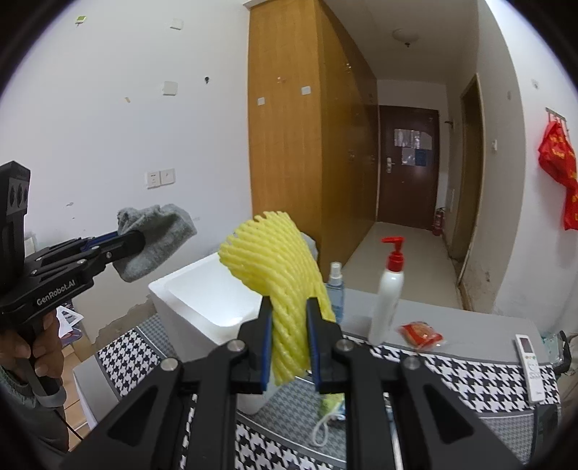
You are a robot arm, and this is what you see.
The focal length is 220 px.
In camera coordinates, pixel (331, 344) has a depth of 8 centimeters.
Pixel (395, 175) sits 326 centimeters from the camera.
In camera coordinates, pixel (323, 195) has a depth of 145 centimeters.
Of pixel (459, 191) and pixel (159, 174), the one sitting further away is pixel (459, 191).
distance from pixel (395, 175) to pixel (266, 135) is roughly 268 centimeters
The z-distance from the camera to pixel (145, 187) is 95 centimeters.
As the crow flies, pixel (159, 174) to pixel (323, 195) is 104 centimeters.
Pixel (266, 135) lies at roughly 145 centimeters from the camera.
